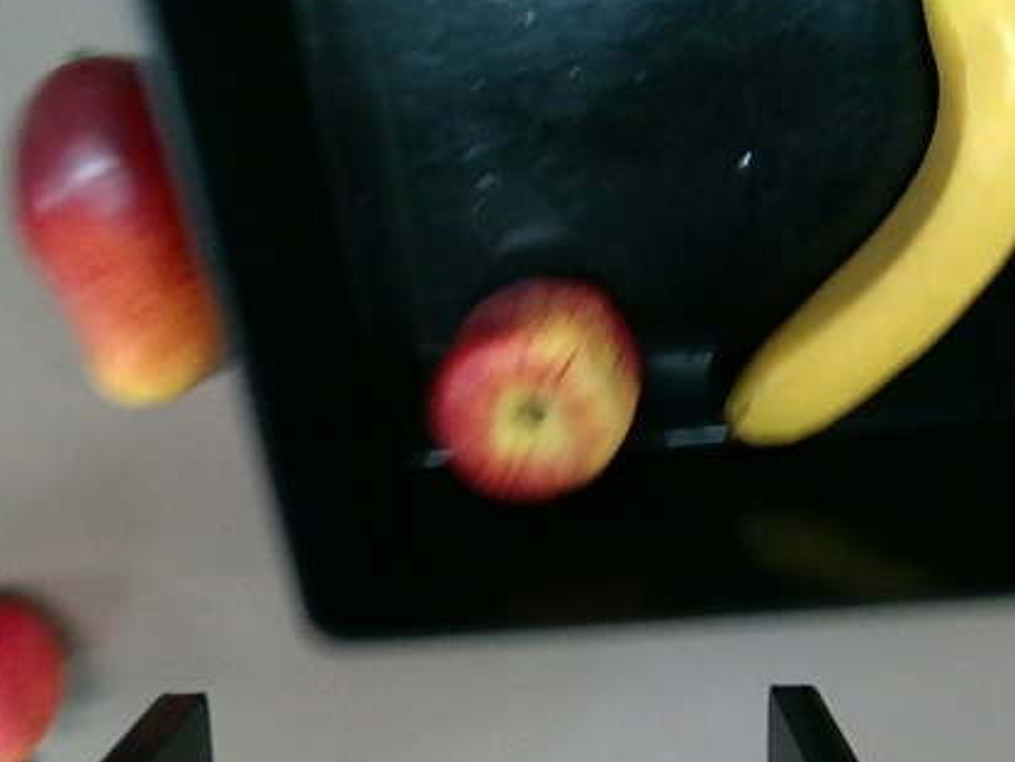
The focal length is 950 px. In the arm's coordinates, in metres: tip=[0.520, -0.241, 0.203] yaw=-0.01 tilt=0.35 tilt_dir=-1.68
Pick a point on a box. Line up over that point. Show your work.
Box: pixel (495, 25)
Going straight down, the gripper lands at: (536, 350)
Offset right in the image ≈ -0.014 m
Offset up in the image ≈ 0.093 m
Image right, in the arm's axes = (cos(yaw), sin(yaw)) = (cos(-0.01), sin(-0.01)) = (1.000, -0.010)
Image up, in the arm's axes = (-sin(yaw), cos(yaw)) = (0.010, 1.000)
Move = offset right × image right + offset up × image up = -0.014 × (1.000, -0.010) + 0.093 × (0.010, 1.000) = (-0.013, 0.093) m
Target = tip + move = (0.520, -0.241) + (-0.013, 0.093) = (0.507, -0.148) m
Length of the move = √((-0.013)² + 0.093²) = 0.094 m
Lined up already (within 0.02 m)? 0.094 ≥ 0.02, so no
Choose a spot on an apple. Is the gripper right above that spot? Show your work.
Apple: pixel (534, 393)
Going straight down, the gripper lands at: (536, 350)
Offset right in the image ≈ -0.001 m
Offset up in the image ≈ -0.013 m
Image right, in the arm's axes = (cos(yaw), sin(yaw)) = (cos(-0.01), sin(-0.01)) = (1.000, -0.010)
Image up, in the arm's axes = (-sin(yaw), cos(yaw)) = (0.010, 1.000)
Move = offset right × image right + offset up × image up = -0.001 × (1.000, -0.010) + (-0.013) × (0.010, 1.000) = (-0.001, -0.013) m
Target = tip + move = (0.520, -0.241) + (-0.001, -0.013) = (0.519, -0.254) m
Length of the move = √((-0.001)² + (-0.013)²) = 0.013 m
Lined up (within 0.02 m)? 0.013 < 0.02, so yes
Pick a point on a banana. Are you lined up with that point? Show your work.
Banana: pixel (950, 232)
Going straight down, the gripper lands at: (536, 350)
Offset right in the image ≈ 0.133 m
Offset up in the image ≈ 0.031 m
Image right, in the arm's axes = (cos(yaw), sin(yaw)) = (cos(-0.01), sin(-0.01)) = (1.000, -0.010)
Image up, in the arm's axes = (-sin(yaw), cos(yaw)) = (0.010, 1.000)
Move = offset right × image right + offset up × image up = 0.133 × (1.000, -0.010) + 0.031 × (0.010, 1.000) = (0.133, 0.030) m
Target = tip + move = (0.520, -0.241) + (0.133, 0.030) = (0.653, -0.211) m
Length of the move = √(0.133² + 0.030²) = 0.136 m
Lined up (within 0.02 m)? 0.136 ≥ 0.02, so no
